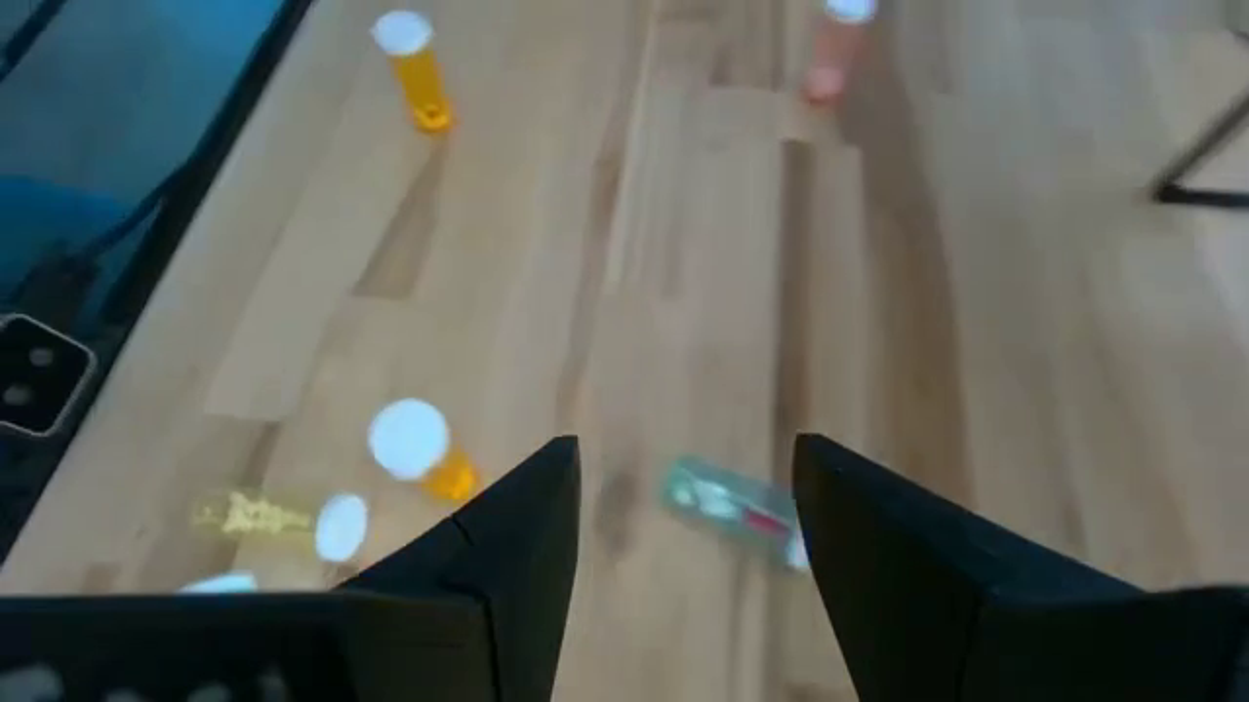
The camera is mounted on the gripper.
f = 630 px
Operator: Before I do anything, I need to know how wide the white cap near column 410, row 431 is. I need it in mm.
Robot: The width across the white cap near column 410, row 431 works out to 27 mm.
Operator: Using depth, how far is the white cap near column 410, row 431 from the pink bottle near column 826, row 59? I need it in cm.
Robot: The Euclidean distance from the white cap near column 410, row 431 to the pink bottle near column 826, row 59 measures 30.2 cm.
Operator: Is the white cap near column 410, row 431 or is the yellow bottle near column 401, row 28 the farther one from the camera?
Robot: Measured from the camera, the farther of the white cap near column 410, row 431 and the yellow bottle near column 401, row 28 is the yellow bottle.
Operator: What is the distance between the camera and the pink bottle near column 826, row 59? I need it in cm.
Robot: The distance between the lens and the pink bottle near column 826, row 59 is 35.8 cm.
